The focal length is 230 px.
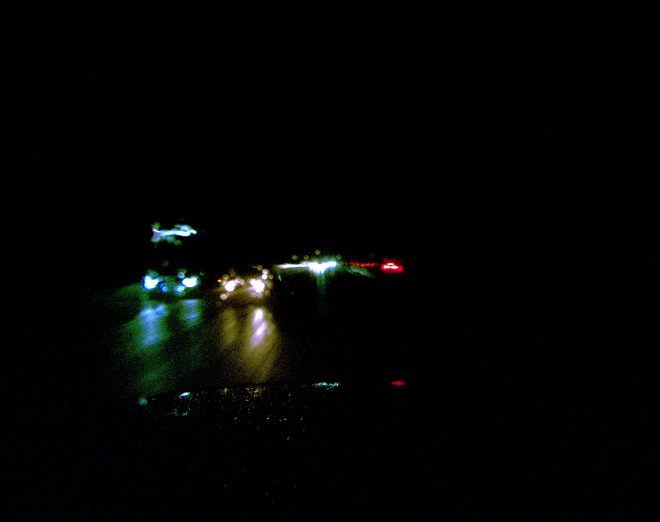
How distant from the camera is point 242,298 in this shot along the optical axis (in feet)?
30.4

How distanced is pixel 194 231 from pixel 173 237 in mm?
996

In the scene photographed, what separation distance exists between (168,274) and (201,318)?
584cm

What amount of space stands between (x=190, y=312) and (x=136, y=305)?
4.18 metres

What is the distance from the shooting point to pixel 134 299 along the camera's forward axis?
12.0 m

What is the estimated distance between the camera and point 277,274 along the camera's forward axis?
1241 cm

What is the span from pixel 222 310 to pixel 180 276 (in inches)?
179

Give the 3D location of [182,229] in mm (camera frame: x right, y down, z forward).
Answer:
(-8182, -1852, 12721)

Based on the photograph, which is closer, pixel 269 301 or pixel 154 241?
pixel 269 301

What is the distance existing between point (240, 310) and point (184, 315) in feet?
6.16

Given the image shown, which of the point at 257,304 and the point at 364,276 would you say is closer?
the point at 257,304

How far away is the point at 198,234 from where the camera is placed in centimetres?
1193

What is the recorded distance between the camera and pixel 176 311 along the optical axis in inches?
344

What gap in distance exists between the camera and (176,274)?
11.4 metres

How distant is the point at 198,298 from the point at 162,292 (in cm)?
165

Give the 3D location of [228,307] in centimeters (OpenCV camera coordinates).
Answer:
(-404, 172, 907)

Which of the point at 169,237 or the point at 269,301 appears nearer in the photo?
the point at 269,301

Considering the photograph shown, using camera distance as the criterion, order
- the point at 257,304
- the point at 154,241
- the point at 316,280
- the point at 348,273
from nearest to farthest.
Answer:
the point at 257,304
the point at 154,241
the point at 316,280
the point at 348,273

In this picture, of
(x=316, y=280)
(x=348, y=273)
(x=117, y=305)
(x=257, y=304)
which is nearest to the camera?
(x=257, y=304)

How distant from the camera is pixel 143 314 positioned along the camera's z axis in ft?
27.2

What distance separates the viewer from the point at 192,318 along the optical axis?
744 centimetres

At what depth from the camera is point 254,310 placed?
901cm

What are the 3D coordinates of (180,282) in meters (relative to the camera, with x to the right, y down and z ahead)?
(-7.53, 0.92, 11.57)
